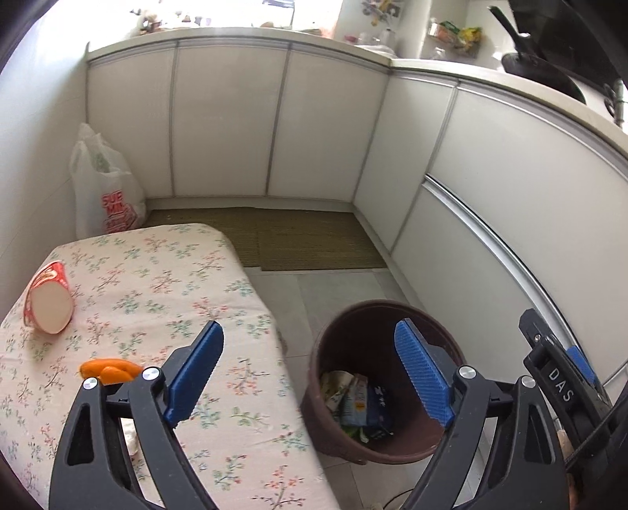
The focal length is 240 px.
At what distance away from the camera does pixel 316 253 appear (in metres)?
0.902

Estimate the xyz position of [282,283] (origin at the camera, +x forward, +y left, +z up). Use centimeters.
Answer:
(75.8, 8.5, -7.5)

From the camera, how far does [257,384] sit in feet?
0.895

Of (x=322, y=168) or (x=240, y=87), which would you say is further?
(x=322, y=168)

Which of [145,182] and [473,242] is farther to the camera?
[145,182]

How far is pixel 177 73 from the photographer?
0.554 metres

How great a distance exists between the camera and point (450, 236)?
21.88 inches

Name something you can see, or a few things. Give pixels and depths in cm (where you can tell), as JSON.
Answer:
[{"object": "woven mat", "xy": [310, 240], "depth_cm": 95.5}, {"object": "red paper cup", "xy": [48, 300]}, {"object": "white cabinets", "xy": [227, 129], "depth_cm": 75.9}, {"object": "white plastic bag", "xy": [106, 188], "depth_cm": 58.1}]

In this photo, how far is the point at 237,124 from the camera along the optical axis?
29.73 inches

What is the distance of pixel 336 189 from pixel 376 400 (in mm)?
865

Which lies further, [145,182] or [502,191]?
[145,182]

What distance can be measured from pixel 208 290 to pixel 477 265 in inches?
22.46

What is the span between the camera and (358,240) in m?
1.021

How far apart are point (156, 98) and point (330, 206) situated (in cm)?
89.7

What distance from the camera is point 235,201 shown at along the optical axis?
3.220ft

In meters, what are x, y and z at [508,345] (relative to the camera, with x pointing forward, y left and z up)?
(0.363, -0.430, -0.185)

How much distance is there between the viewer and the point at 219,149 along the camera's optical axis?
80.3 centimetres

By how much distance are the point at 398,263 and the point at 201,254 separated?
0.620 metres
